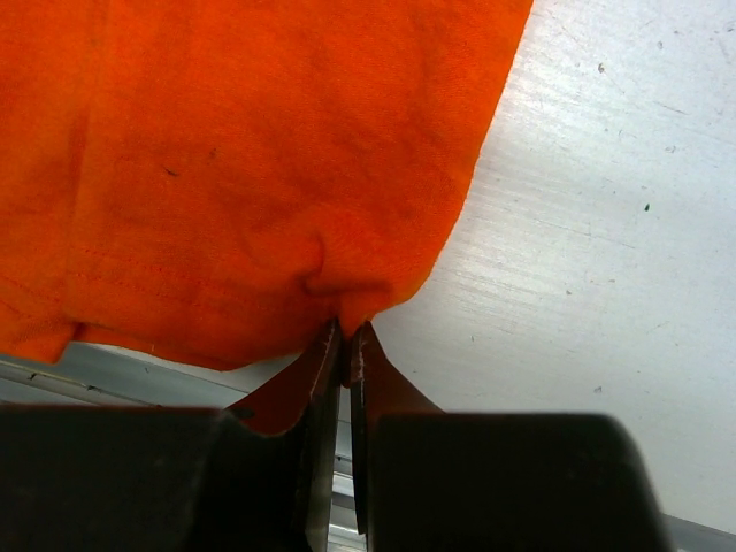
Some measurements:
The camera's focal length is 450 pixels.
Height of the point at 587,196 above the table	0 millimetres
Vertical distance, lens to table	141 millimetres
